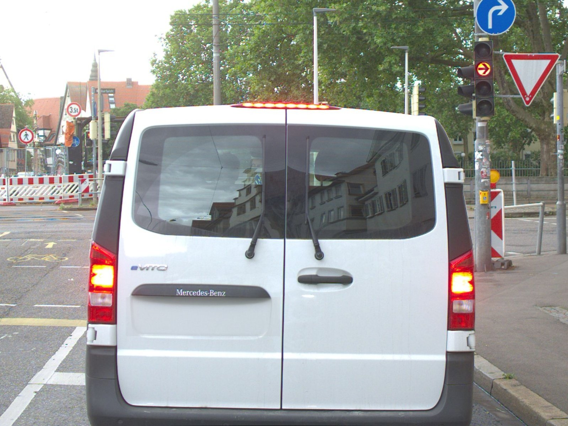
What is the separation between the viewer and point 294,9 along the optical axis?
45127 mm

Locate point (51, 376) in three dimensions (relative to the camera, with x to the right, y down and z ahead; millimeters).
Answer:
(-1737, 1216, 9075)

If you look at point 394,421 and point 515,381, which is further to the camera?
point 515,381

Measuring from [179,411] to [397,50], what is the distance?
1476 inches

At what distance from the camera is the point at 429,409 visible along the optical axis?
5.54 meters

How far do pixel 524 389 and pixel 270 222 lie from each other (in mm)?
3616

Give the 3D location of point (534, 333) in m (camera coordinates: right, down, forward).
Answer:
(2.32, 1.11, 11.28)

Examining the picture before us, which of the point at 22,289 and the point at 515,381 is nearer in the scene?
the point at 515,381

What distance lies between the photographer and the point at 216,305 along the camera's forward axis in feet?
17.9

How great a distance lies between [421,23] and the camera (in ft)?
138

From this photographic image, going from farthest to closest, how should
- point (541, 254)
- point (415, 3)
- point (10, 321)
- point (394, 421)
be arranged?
point (415, 3), point (541, 254), point (10, 321), point (394, 421)

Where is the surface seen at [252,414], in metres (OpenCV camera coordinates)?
(-0.14, 0.90, 5.49)

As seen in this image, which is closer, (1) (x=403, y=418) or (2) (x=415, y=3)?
(1) (x=403, y=418)

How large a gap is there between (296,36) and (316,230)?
43.6 meters

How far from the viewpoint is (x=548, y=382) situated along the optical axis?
28.4 ft

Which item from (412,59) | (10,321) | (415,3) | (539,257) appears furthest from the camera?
(412,59)

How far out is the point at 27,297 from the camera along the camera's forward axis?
14236mm

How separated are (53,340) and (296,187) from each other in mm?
6095

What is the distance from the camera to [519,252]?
882 inches

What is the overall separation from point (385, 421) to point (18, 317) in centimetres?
772

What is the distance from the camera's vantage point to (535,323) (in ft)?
39.9

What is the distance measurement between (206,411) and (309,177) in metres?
1.14

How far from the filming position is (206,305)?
5411mm
